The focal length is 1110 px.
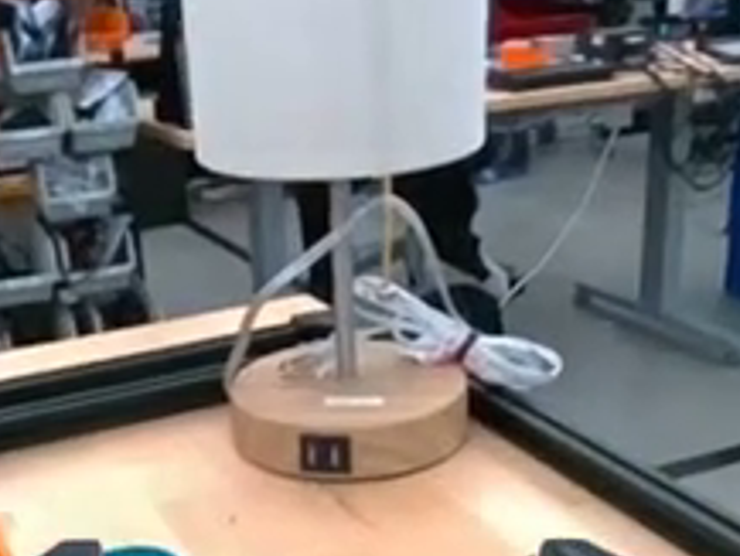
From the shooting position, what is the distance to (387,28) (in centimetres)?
54.3

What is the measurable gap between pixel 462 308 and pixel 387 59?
0.239 metres

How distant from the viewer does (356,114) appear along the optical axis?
55.2 cm

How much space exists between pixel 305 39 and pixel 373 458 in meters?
0.227

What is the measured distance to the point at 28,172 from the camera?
2.222 m

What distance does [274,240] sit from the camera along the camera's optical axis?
2803mm

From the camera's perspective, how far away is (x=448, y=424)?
0.635 m

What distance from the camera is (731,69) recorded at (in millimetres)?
2962

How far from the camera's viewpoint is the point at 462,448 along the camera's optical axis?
2.139ft

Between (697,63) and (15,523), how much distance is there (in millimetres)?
2724

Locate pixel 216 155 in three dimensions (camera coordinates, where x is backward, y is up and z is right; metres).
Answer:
(-0.592, 0.065, -0.083)

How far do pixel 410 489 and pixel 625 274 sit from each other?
335.8 cm

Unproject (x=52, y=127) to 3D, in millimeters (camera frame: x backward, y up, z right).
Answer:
(-2194, 303, -642)

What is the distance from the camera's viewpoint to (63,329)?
2328 millimetres

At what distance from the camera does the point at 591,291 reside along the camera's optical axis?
3566 millimetres

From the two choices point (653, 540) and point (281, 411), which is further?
point (281, 411)

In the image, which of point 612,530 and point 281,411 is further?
point 281,411

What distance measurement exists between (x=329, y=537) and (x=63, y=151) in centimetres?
181.4

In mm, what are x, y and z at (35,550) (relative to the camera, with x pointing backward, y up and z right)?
(-542, -141, -173)

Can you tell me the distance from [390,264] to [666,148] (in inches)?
100.51
